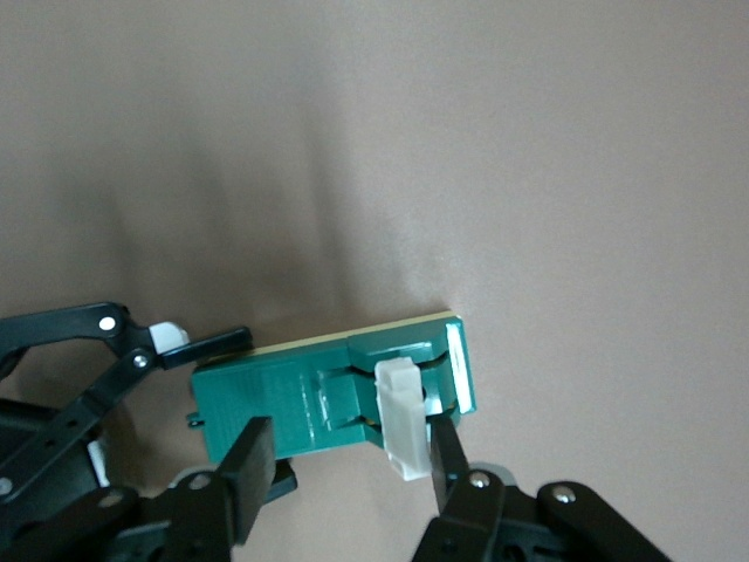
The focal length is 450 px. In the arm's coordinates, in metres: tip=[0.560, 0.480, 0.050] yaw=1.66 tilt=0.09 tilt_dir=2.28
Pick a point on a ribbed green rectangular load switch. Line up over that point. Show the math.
Ribbed green rectangular load switch: pixel (313, 385)
Spot straight below the gripper: (346, 417)
Gap right in the picture ≈ -0.014 m
Gap up in the picture ≈ 0.013 m
Picture right, in the arm's axes = (cos(yaw), sin(yaw)) = (cos(1.66), sin(1.66)) = (-0.089, 0.996)
Picture up, in the arm's axes = (-sin(yaw), cos(yaw)) = (-0.996, -0.089)
Move = gap right * picture right + gap up * picture up = -0.014 * (-0.089, 0.996) + 0.013 * (-0.996, -0.089) = (-0.012, -0.015) m
Target = tip + move = (0.560, 0.480) + (-0.012, -0.015) = (0.548, 0.465) m
Length of the move = sqrt((-0.012)^2 + (-0.015)^2) = 0.019 m
Lined up already (within 0.02 m)? 0.019 < 0.02, so yes
